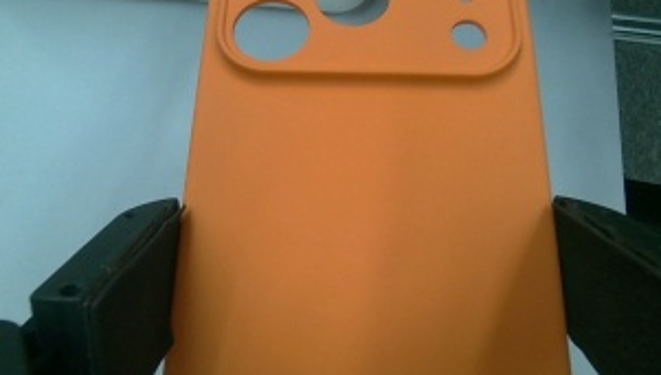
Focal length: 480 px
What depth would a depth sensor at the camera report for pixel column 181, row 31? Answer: 28.0 cm.
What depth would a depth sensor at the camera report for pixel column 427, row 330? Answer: 8.0 cm.
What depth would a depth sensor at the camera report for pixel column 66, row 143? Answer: 24.3 cm.
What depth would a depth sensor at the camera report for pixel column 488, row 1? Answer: 10.0 cm.
